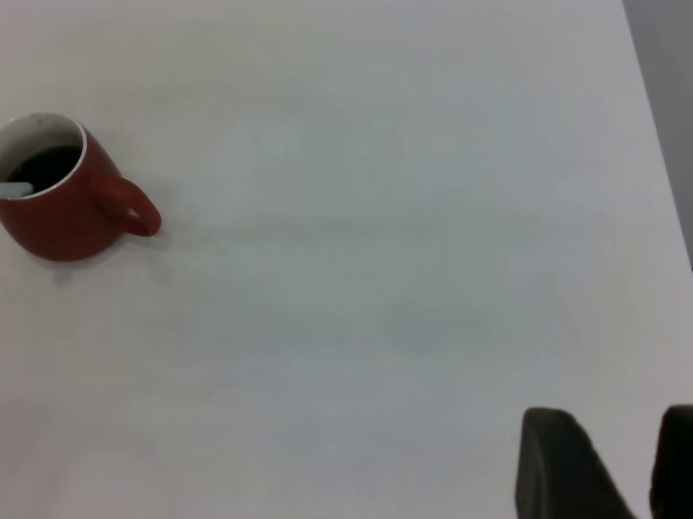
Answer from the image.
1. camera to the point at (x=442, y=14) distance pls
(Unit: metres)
About 0.691 metres from the camera.
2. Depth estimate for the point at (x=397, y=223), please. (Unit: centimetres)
About 56.4 centimetres.
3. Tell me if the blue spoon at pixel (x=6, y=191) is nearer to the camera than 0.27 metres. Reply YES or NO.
NO
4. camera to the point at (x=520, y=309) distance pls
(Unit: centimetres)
About 52.2 centimetres from the camera.
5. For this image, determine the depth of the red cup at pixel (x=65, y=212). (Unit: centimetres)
Roughly 50.6 centimetres from the viewpoint.
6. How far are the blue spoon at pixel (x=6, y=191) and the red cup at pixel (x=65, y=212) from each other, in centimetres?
My estimate is 4.4 centimetres.
